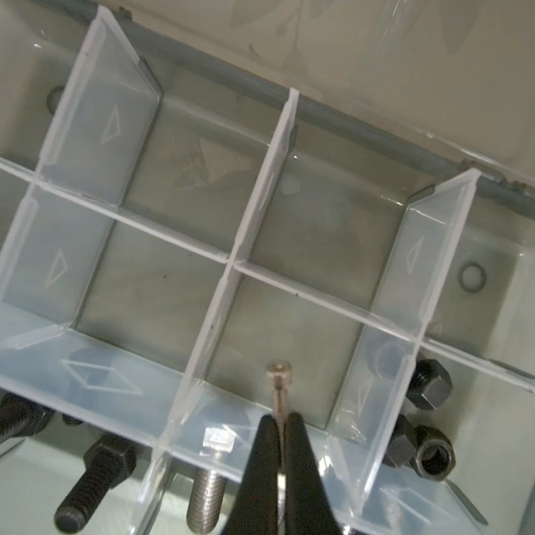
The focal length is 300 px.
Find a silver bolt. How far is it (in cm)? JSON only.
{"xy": [207, 491], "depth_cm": 13.9}
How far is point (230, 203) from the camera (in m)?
0.160
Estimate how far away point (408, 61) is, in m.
0.164
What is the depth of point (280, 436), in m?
0.085
